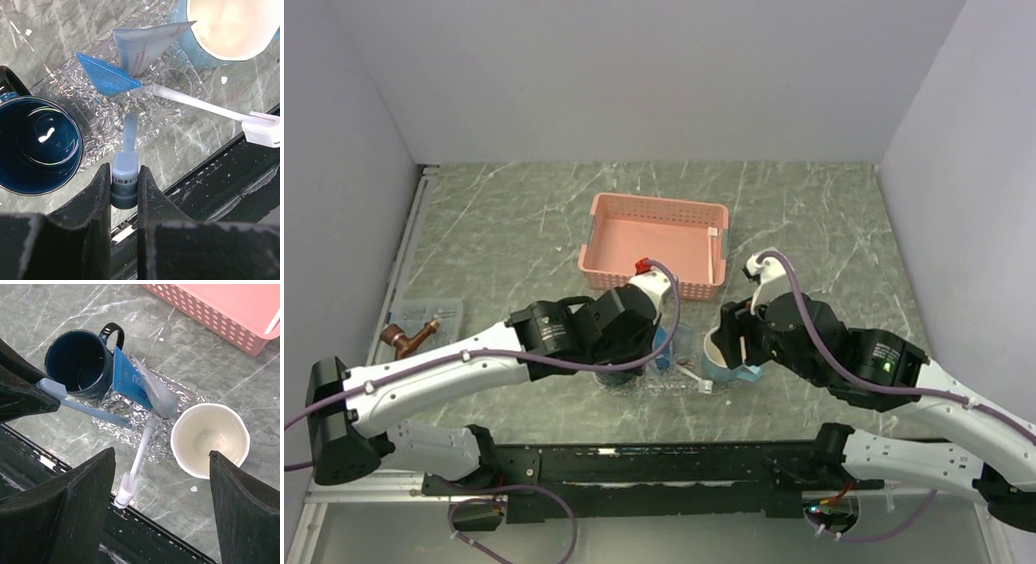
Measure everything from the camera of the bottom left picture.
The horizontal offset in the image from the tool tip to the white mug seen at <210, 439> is 5.8cm right.
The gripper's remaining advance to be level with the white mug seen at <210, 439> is 11.7cm.
